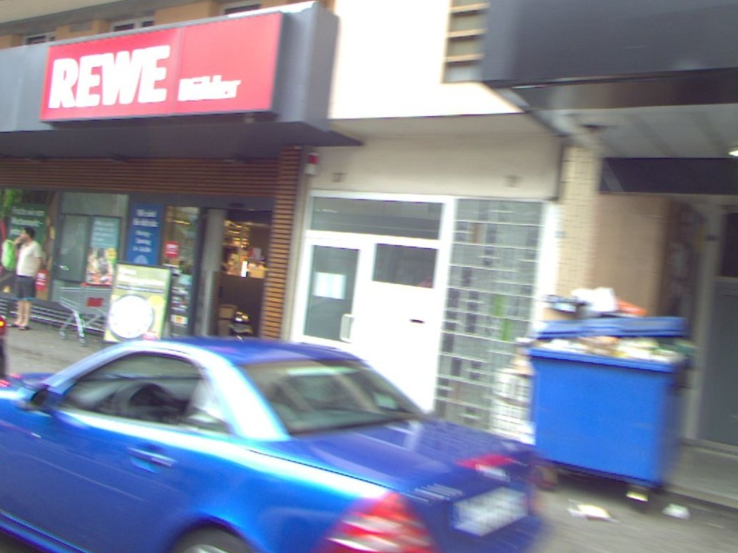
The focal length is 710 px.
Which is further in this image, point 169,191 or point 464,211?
point 169,191

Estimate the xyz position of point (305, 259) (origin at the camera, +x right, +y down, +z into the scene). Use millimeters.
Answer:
(-817, -208, 9546)

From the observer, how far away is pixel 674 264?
7.20 metres

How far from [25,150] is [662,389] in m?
12.7

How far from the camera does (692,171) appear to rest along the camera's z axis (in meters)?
6.16

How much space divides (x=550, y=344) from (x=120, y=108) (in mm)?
6739

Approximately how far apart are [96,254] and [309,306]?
5681 mm

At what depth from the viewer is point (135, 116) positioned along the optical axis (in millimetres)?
9539

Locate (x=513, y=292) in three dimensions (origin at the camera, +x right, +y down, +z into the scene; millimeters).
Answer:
(1738, 186, 8400)

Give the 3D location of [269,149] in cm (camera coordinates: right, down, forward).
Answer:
(-136, -170, 1016)

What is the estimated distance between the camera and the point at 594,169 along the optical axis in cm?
680

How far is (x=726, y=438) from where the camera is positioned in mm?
8518

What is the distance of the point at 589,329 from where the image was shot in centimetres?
580

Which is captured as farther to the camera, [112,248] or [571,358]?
[112,248]

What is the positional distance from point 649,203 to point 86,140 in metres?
8.98

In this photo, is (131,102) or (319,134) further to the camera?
(131,102)

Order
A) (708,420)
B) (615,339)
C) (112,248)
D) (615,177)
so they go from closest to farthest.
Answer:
(615,339)
(615,177)
(708,420)
(112,248)

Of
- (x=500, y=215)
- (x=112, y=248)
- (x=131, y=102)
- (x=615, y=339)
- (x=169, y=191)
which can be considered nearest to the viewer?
(x=615, y=339)

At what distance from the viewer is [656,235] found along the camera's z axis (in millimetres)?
6408

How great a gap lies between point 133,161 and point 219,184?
2.34 meters

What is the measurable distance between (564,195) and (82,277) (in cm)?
972

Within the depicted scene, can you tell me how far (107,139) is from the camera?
11442 mm

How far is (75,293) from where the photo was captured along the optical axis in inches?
508
